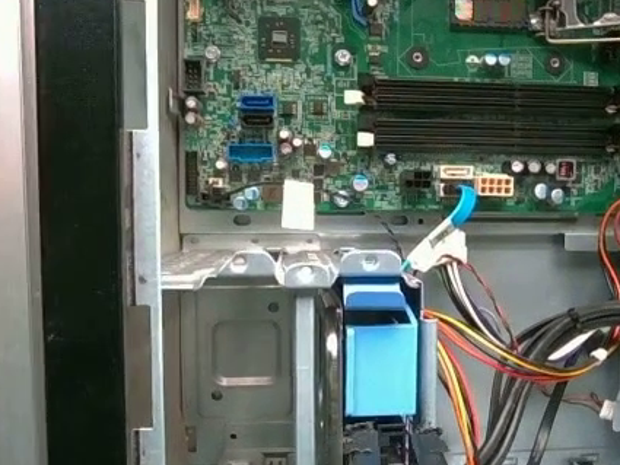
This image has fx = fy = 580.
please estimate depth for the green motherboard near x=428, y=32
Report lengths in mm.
302 millimetres

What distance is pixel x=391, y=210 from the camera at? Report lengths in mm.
307 millimetres

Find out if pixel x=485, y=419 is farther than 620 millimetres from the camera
no

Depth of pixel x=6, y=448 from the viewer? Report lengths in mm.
323 millimetres

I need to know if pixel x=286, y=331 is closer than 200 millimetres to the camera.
no

